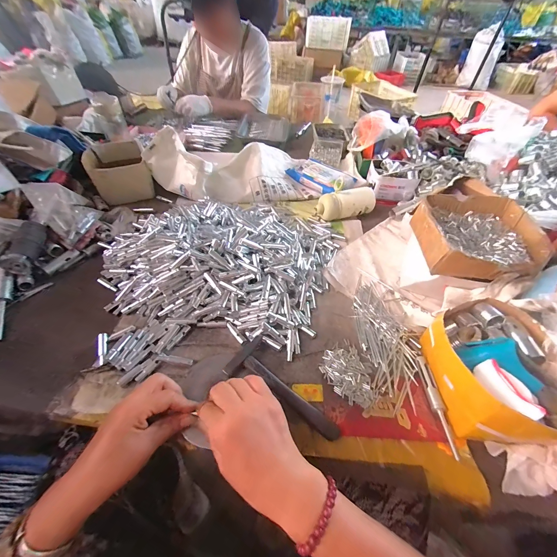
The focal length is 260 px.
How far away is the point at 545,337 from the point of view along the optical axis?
0.350 meters

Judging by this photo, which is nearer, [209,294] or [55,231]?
[209,294]

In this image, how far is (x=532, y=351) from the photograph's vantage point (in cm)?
34.9

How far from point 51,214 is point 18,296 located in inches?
7.15

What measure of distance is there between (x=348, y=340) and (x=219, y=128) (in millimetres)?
975

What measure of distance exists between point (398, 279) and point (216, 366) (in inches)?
15.85

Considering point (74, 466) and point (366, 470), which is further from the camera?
point (366, 470)

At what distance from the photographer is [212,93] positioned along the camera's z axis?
121.3cm

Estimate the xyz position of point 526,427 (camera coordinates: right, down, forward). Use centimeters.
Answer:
(27.2, 16.3, 28.5)

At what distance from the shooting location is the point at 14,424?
2.296 ft

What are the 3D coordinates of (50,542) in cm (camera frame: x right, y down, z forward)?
(-21.1, 24.4, 24.1)

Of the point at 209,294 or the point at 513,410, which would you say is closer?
the point at 513,410

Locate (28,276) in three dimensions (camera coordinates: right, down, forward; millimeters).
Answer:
(-480, -3, 500)

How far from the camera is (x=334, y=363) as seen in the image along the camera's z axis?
411mm

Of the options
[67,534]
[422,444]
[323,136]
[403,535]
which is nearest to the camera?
[67,534]

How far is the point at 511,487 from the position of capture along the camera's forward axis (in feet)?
1.007

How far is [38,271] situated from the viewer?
0.511 metres

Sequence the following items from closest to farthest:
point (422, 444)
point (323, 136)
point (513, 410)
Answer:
1. point (513, 410)
2. point (422, 444)
3. point (323, 136)

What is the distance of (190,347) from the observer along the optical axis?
0.430 meters

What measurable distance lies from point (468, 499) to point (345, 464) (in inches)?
5.81

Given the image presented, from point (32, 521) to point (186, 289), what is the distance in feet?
1.024

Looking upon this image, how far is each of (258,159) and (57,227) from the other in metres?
0.487

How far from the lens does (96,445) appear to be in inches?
10.86
